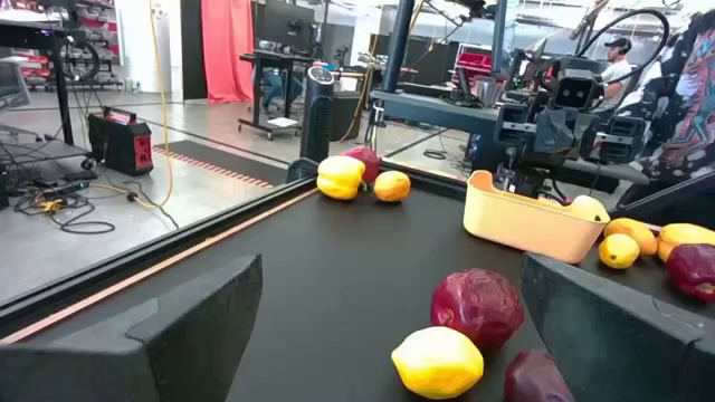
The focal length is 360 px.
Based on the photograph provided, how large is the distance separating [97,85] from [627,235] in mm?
5683

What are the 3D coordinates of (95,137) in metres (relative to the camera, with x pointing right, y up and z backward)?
(-2.060, 0.521, -2.783)

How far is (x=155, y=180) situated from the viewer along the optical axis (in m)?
2.79

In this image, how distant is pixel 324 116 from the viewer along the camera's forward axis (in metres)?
1.63

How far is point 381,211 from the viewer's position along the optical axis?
614mm

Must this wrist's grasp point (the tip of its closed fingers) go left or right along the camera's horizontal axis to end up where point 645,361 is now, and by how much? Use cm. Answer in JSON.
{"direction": "right", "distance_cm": 4.2}

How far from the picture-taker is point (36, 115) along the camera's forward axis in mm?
3557

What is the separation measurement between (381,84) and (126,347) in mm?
1167

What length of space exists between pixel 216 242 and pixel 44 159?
112.66 inches

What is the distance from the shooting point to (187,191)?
267.6cm

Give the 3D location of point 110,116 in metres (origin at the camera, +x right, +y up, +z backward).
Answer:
(-1.940, 0.683, -2.774)

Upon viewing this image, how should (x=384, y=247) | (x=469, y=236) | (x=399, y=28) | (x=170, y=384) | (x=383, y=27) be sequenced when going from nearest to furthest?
(x=170, y=384), (x=384, y=247), (x=469, y=236), (x=399, y=28), (x=383, y=27)

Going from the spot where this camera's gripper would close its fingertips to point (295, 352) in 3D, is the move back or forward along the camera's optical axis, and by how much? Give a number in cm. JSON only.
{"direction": "forward", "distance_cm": 19.5}

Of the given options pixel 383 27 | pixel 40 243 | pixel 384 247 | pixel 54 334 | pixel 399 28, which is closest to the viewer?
pixel 54 334

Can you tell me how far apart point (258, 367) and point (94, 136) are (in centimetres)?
326.2

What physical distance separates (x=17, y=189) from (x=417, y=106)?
8.640ft

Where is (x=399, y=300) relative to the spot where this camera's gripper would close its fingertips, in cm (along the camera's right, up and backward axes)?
(3.2, -8.5, -28.3)

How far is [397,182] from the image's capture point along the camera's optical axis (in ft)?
2.10

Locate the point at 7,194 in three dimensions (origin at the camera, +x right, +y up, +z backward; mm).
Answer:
(-2099, 60, -2129)

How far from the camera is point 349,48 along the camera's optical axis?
185.40 inches

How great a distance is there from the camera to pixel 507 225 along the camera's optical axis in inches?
21.24

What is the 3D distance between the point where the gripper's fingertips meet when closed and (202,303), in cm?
5.6

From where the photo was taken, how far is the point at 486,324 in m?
0.31

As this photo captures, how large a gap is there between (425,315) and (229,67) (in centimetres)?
553.0

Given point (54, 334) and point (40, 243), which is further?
point (40, 243)

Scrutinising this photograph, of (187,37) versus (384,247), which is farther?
(187,37)
